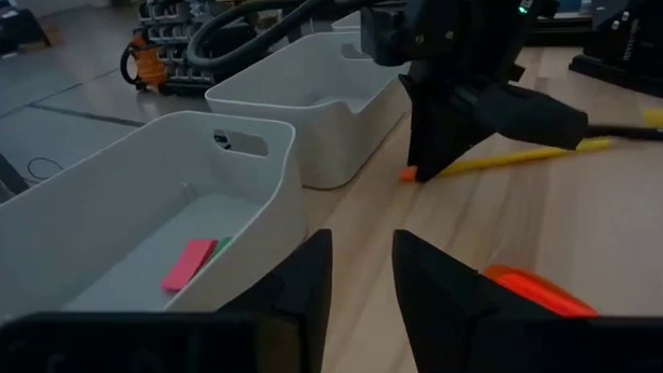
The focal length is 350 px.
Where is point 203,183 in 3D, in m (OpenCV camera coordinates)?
(-0.114, -0.002, 0.313)

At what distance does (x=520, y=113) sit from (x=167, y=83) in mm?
3369

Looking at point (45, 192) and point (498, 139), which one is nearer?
point (45, 192)

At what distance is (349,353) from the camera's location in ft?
0.609

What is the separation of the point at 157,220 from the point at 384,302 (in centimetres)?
19.7

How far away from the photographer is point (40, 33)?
5256mm

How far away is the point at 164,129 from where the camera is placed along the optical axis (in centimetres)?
27.9

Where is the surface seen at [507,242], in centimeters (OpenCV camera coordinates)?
(11.7, 3.7, 22.8)

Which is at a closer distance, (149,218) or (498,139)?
(149,218)

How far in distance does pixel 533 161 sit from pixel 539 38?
302 mm

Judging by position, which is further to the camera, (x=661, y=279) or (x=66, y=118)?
(x=66, y=118)

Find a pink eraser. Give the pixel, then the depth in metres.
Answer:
(189, 260), 0.246 metres

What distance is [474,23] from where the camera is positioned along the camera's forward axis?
206mm

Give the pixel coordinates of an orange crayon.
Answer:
[539, 293]

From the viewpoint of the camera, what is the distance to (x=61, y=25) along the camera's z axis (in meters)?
5.473

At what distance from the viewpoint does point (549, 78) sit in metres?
0.412

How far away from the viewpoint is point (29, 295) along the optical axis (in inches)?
8.66

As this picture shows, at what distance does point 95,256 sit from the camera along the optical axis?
250mm

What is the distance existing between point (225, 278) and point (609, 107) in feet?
1.273
